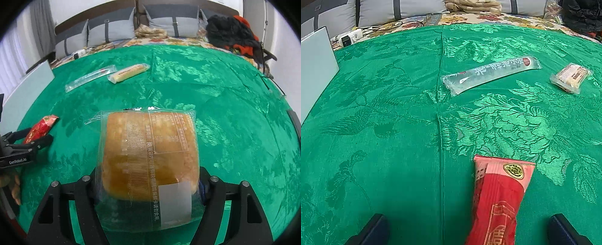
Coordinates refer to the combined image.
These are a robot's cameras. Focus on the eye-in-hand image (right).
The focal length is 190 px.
Estimate how far from the lens the red packet at 489,244 is. Answer in millimeters. A rough figure will do. Answer in a sentence.
Answer: It's 65 mm away.
Using depth, how far is the red packet at 489,244 from the small biscuit pack at 570,76? Answer in millimeters. A rough figure will do. Answer in a sentence.
Answer: That's roughly 232 mm.
Who is nearer to the camera, the small biscuit pack at 570,76 or pixel 571,194? Answer in a sentence.
Answer: That would be pixel 571,194.
